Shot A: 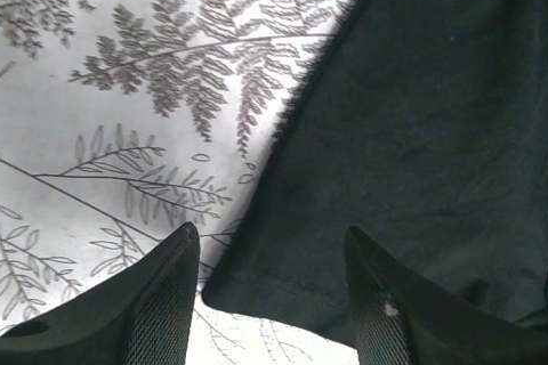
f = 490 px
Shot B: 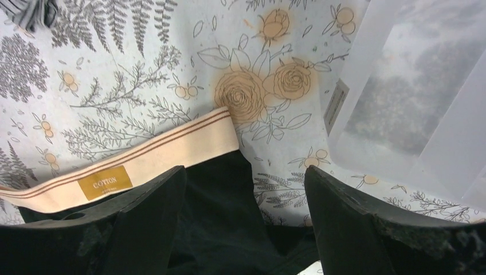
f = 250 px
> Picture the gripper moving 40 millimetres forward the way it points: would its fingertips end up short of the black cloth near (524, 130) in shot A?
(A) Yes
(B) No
A
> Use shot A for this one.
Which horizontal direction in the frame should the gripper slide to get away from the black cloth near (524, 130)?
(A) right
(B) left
B
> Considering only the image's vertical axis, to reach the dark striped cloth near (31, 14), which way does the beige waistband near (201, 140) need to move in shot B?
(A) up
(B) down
A
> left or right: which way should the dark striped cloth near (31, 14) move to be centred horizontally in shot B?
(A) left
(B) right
B
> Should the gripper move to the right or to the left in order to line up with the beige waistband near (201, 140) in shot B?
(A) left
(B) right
A
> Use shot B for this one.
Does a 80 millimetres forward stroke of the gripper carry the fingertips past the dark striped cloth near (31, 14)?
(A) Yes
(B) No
B
